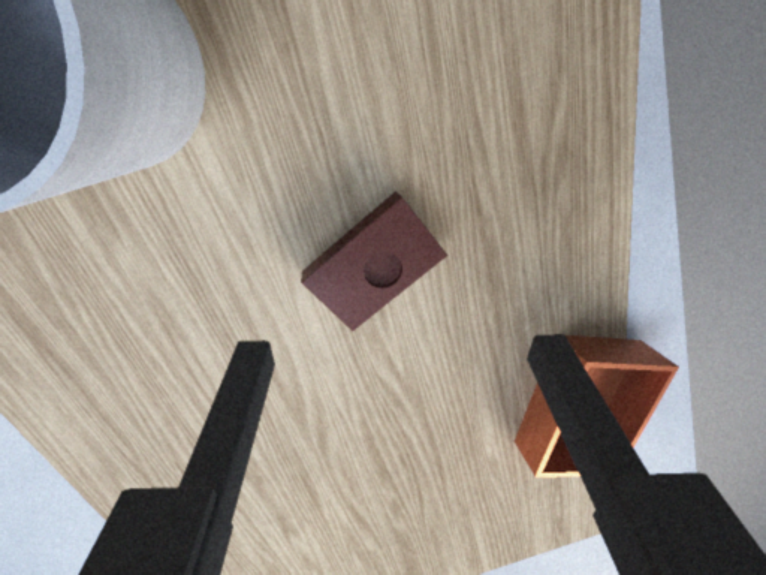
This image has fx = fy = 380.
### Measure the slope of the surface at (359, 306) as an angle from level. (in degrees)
0

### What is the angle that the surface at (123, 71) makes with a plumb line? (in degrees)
0

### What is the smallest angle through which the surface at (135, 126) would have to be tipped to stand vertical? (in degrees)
0

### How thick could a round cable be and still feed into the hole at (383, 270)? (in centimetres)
2

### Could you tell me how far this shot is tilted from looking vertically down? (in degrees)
26

